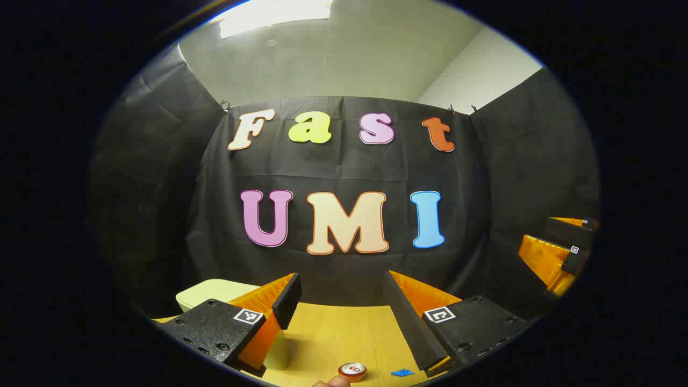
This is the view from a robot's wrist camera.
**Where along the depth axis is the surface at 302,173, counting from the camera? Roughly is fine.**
76 cm

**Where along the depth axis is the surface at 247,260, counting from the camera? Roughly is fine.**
68 cm

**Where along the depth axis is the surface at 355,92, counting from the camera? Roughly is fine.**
206 cm

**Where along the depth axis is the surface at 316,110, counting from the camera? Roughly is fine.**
84 cm

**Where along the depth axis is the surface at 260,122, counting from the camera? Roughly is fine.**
82 cm

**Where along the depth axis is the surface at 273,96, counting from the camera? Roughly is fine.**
198 cm

